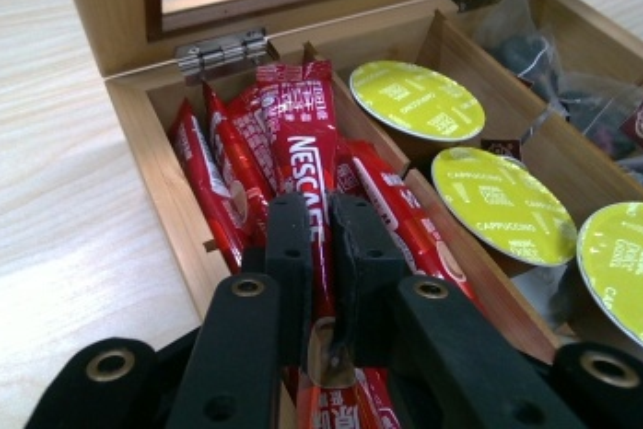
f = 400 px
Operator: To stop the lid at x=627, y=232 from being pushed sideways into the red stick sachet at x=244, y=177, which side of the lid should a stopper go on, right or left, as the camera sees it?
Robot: left
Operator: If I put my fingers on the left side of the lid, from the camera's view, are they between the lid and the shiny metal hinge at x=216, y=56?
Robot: yes
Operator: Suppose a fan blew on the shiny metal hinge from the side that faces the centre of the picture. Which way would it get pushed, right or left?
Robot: left
